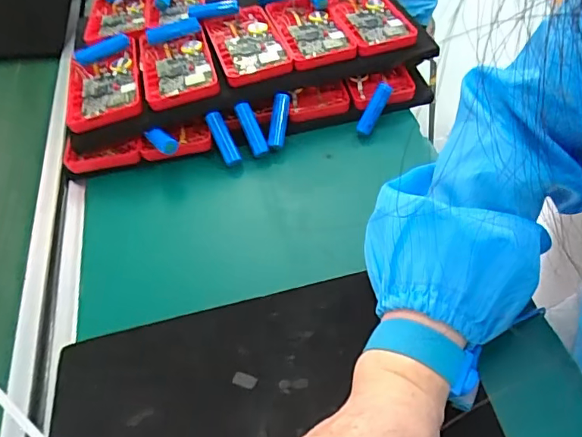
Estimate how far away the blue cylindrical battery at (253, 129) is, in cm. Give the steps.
Edge pixels: (239, 103), (262, 155)
Actual span ~ 5.1 cm
Span in pixels = sqrt((262 - 239)**2 + (155 - 103)**2) = 57 px
Focal length ~ 500 px
Distance = focal length * actual span / span in pixels = 500 * 5.1 / 57 = 44.7 cm
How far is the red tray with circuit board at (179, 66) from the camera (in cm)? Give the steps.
Edge pixels: (143, 35), (155, 111)
Actual span ~ 7.1 cm
Span in pixels = sqrt((155 - 143)**2 + (111 - 35)**2) = 77 px
Distance = focal length * actual span / span in pixels = 500 * 7.1 / 77 = 46.1 cm
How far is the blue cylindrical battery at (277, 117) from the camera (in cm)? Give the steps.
Edge pixels: (283, 93), (274, 149)
Actual span ~ 5.2 cm
Span in pixels = sqrt((283 - 274)**2 + (149 - 93)**2) = 57 px
Distance = focal length * actual span / span in pixels = 500 * 5.2 / 57 = 45.6 cm
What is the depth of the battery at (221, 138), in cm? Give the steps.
Edge pixels: (210, 112), (235, 165)
Actual span ~ 5.2 cm
Span in pixels = sqrt((235 - 210)**2 + (165 - 112)**2) = 59 px
Distance = focal length * actual span / span in pixels = 500 * 5.2 / 59 = 44.1 cm
